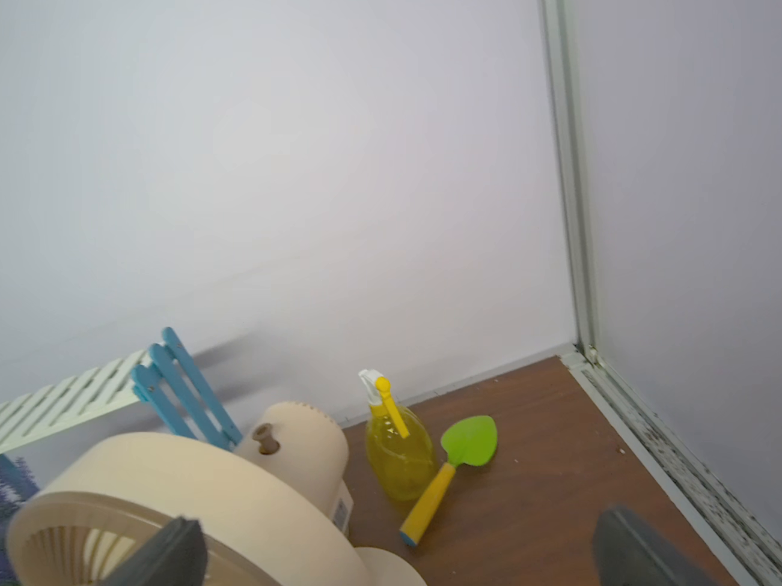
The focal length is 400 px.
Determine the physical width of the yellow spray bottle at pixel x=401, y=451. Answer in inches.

3.0

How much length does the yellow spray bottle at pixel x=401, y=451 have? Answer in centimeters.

16.8

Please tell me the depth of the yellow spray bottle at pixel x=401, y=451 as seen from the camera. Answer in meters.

0.503

